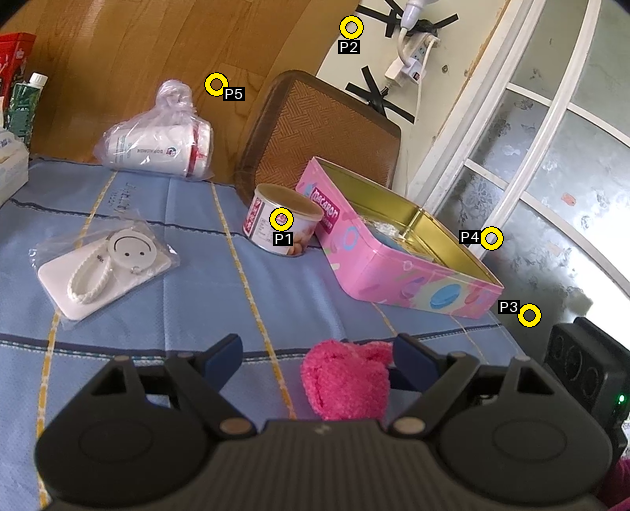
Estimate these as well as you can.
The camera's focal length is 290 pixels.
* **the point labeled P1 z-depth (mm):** 297
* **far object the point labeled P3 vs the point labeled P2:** point labeled P3
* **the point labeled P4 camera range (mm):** 594
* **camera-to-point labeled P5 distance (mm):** 386
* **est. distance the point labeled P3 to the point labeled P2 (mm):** 692
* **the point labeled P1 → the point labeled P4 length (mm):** 524
